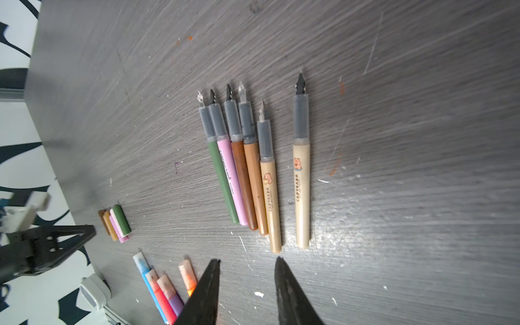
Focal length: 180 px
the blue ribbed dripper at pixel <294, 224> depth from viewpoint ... Not in this picture.
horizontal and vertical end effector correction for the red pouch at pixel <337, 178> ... Not in view.
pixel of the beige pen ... <301, 183>
